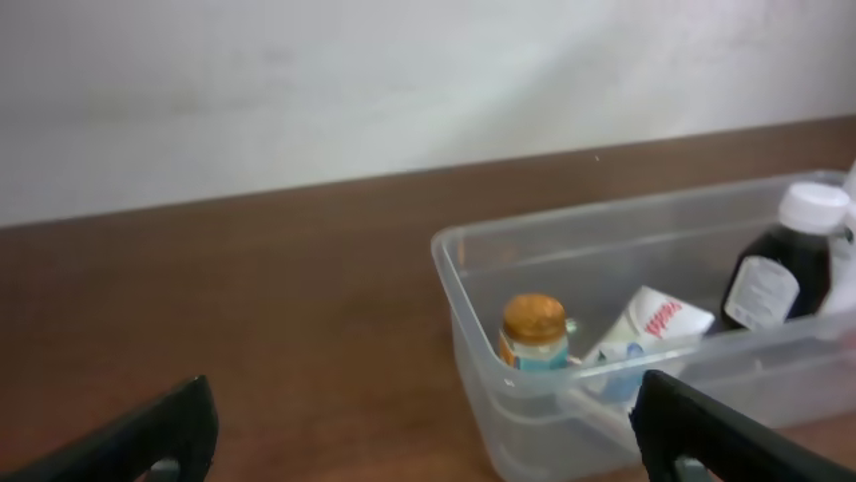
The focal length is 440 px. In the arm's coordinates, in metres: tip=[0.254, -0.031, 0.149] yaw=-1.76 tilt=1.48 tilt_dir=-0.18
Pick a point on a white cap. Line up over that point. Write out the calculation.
White cap: at (812, 208)
Spot straight below the gripper: below the image
Error right in the image ≈ 0.230 m
Error up in the image ≈ 0.170 m
Image right, in the arm's axes = (cos(yaw), sin(yaw)) = (cos(-1.76), sin(-1.76)) = (-0.188, -0.982)
Image up, in the arm's axes = (-sin(yaw), cos(yaw)) = (0.982, -0.188)
Move = error right × image right + error up × image up = 0.230 × (-0.188, -0.982) + 0.170 × (0.982, -0.188) = (0.124, -0.258) m
New position = tip + move = (0.254, -0.031) + (0.124, -0.258) = (0.378, -0.289) m
Length of the move = √(0.124² + (-0.258)²) = 0.286 m
Already lined up (within 0.02 m)? 0.286 ≥ 0.02, so no
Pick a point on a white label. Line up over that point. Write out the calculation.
White label: at (765, 288)
Spot straight below the gripper: below the image
Error right in the image ≈ 0.225 m
Error up in the image ≈ 0.172 m
Image right, in the arm's axes = (cos(yaw), sin(yaw)) = (cos(-1.76), sin(-1.76)) = (-0.188, -0.982)
Image up, in the arm's axes = (-sin(yaw), cos(yaw)) = (0.982, -0.188)
Move = error right × image right + error up × image up = 0.225 × (-0.188, -0.982) + 0.172 × (0.982, -0.188) = (0.127, -0.253) m
New position = tip + move = (0.254, -0.031) + (0.127, -0.253) = (0.381, -0.284) m
Length of the move = √(0.127² + (-0.253)²) = 0.283 m
Already lined up (within 0.02 m)? 0.283 ≥ 0.02, so no
